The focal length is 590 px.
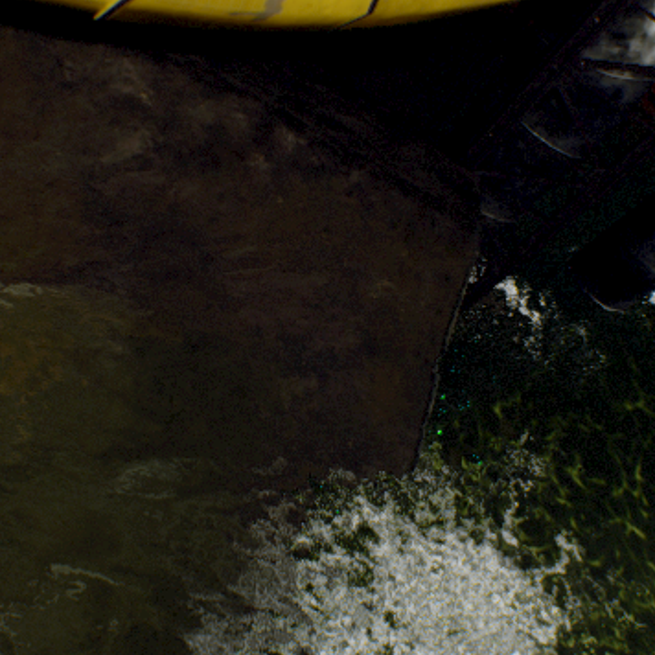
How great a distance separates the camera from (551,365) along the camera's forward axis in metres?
11.1

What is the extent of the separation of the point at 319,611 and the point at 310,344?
0.59 metres

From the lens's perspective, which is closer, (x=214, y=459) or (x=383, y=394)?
(x=214, y=459)

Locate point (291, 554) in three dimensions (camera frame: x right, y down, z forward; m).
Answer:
(-0.08, 0.48, 1.29)

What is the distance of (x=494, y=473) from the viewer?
9317 mm

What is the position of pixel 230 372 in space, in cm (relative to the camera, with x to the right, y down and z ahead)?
(-23, 10, 138)

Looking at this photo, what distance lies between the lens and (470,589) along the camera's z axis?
7957 millimetres

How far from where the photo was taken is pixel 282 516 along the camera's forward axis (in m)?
1.31

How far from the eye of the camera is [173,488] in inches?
48.3

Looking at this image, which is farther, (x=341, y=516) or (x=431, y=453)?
(x=431, y=453)

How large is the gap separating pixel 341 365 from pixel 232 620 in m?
0.62

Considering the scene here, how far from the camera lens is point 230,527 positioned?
1.25 metres

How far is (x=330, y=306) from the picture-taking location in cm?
152

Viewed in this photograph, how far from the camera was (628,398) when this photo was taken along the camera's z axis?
38.5 feet

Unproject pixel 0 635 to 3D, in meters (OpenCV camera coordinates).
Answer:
(-0.53, 0.50, 0.98)

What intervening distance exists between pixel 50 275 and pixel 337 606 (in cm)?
94

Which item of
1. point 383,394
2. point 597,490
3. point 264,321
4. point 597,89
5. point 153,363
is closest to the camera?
point 153,363

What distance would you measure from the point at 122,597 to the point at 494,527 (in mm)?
8475

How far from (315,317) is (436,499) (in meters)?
7.56

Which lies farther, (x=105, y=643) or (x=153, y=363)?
(x=153, y=363)

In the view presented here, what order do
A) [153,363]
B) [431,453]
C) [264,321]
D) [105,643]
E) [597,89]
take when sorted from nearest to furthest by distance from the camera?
1. [105,643]
2. [153,363]
3. [264,321]
4. [597,89]
5. [431,453]

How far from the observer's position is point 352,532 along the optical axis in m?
1.37

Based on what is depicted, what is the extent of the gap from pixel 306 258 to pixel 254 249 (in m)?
0.14
